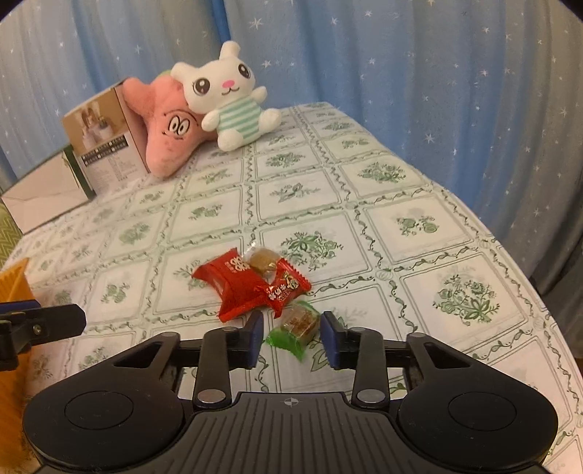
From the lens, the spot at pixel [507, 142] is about 59 cm away.
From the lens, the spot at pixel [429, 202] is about 25 cm away.
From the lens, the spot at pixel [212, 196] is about 32 cm away.
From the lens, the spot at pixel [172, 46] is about 45 cm away.
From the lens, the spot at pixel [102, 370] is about 6 cm away.
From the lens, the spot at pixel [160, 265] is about 25 cm away.
